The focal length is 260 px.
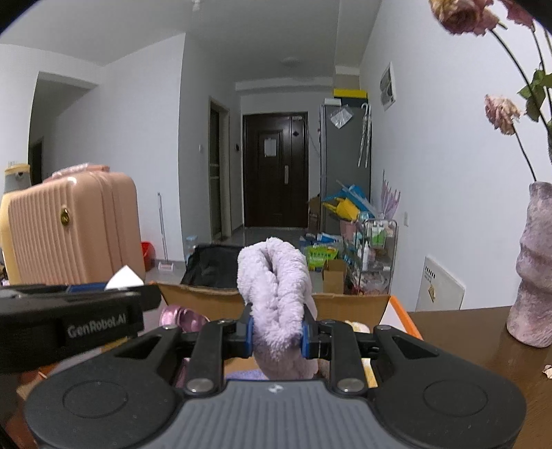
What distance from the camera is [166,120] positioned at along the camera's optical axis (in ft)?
7.572

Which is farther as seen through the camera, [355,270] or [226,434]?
[355,270]

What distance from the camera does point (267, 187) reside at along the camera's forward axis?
463.9cm

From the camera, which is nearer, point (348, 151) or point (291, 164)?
point (348, 151)

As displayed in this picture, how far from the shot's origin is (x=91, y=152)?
2.492 meters

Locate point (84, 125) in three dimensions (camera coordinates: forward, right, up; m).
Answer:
(2.404, -2.574, 1.648)

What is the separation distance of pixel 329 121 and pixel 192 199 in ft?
5.929

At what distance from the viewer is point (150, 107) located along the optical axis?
227.4 centimetres

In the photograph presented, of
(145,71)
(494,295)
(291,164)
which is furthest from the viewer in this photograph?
(291,164)

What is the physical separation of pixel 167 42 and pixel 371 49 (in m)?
2.268

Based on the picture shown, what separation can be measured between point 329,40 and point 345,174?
1.780 metres

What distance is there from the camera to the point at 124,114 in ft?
7.618

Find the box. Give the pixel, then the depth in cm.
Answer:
[348,302], 30.8 cm

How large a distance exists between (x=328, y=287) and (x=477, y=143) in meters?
1.484

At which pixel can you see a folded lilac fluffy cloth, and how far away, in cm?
[276, 287], 13.7 cm

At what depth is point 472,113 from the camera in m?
0.652

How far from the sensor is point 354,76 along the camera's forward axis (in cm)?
282.6

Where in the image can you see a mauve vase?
[536, 269]

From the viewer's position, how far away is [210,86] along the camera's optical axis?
2.936 metres

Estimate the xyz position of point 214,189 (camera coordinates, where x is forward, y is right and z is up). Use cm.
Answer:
(368.2, -92.3, 88.7)
